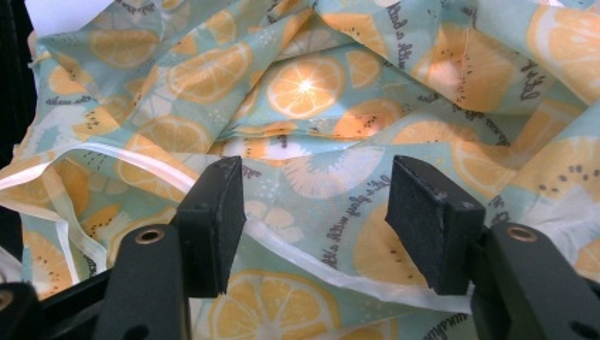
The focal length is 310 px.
Prompt: For this image, determine the depth of the pale hem near (304, 258).
Response: 107 millimeters

Prompt: What's the length of the vector from the pale hem near (304, 258) to the spot at pixel (255, 143)?
Response: 89 millimeters

Prompt: I'd like the distance from the camera to the spot at pixel (255, 143).
Response: 178 millimeters

Prompt: Camera-to-spot at pixel (501, 241) range?
Response: 61 millimeters

Prompt: What is the Euclidean distance between the spot at pixel (334, 57) and the spot at pixel (501, 241)?
Response: 162 millimeters

Prompt: Tell me the distance between the camera and the spot at pixel (334, 57).
Response: 196 millimeters

Prompt: Now find how far the spot at pixel (276, 136) is from the spot at pixel (364, 128).
Response: 49 millimeters

